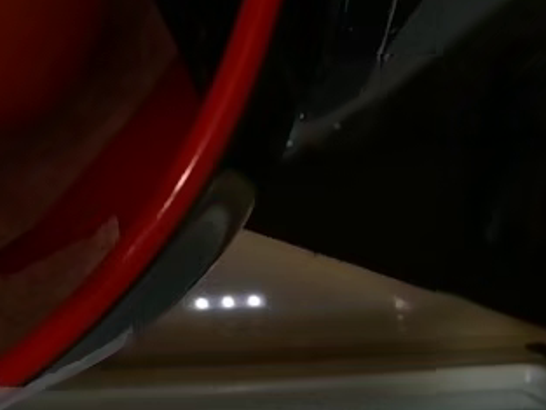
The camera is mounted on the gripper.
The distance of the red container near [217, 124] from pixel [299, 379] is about 552mm.
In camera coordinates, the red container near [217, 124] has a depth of 58mm.
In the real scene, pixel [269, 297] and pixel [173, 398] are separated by 145mm, point to point.
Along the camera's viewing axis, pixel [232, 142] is 60mm out.
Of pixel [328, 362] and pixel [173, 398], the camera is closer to pixel [173, 398].
